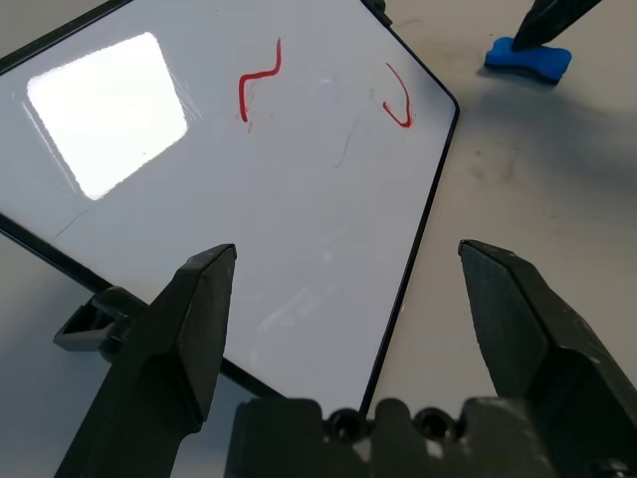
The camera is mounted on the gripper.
Prompt: Could you check which is nearer to the camera, the surface at (x=246, y=340) or the surface at (x=360, y=127)?
Response: The surface at (x=246, y=340).

Prompt: Could you check which is nearer to the camera, the surface at (x=240, y=276) or the surface at (x=357, y=163)?
Response: The surface at (x=240, y=276).

Prompt: Could you check which is nearer to the camera, the surface at (x=174, y=266) or the surface at (x=363, y=212)?
Response: The surface at (x=174, y=266).

Prompt: Report the point-to-point distance between the surface at (x=246, y=340) and the surface at (x=174, y=266).
Response: 0.017 meters.

Prompt: Estimate the distance that separates the surface at (x=357, y=163) and the surface at (x=363, y=212).
Response: 0.014 meters.

Prompt: the camera and the surface at (x=499, y=175) more than 0.3 meters apart? (yes/no)
Response: No.

